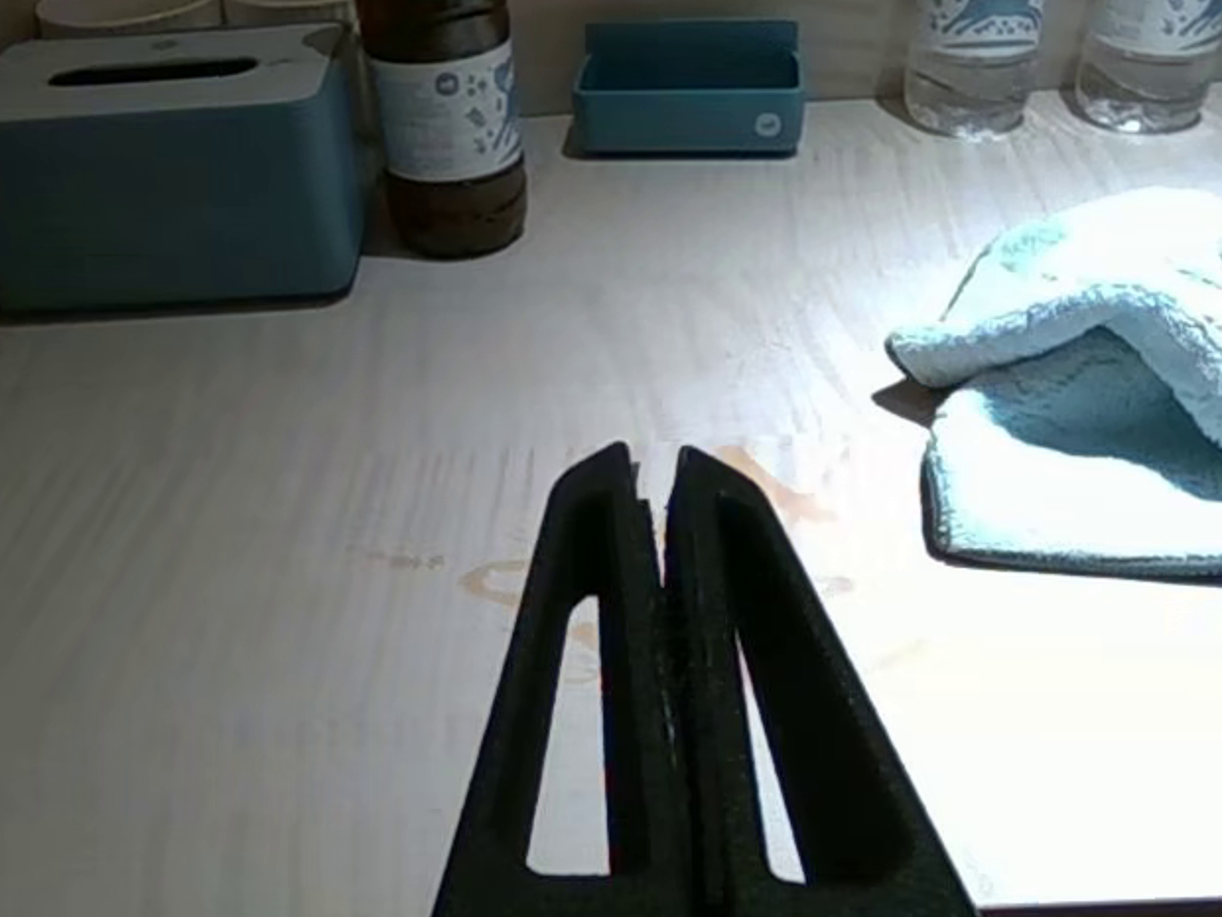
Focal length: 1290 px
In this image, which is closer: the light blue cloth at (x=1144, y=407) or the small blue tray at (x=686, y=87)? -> the light blue cloth
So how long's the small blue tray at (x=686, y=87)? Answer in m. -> approx. 0.117 meters
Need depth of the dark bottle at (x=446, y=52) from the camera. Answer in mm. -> approx. 525 millimeters
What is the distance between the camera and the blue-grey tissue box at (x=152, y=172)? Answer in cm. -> approx. 51.8 centimeters
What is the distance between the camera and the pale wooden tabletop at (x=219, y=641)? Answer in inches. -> approx. 15.7 inches
